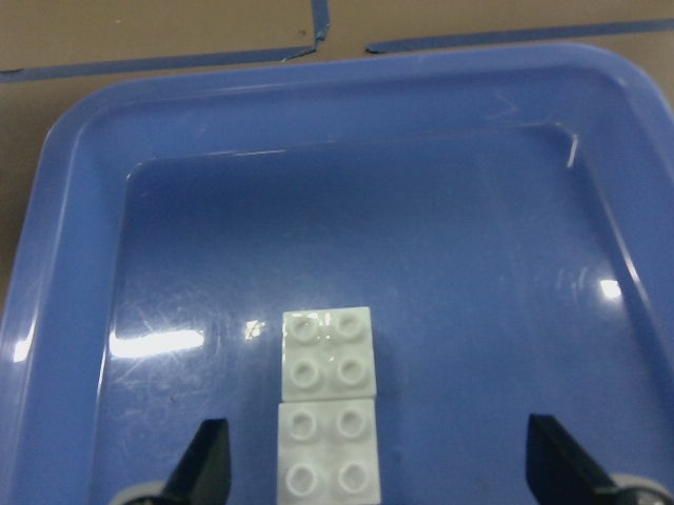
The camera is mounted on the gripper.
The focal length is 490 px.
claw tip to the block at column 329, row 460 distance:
0.7 in.
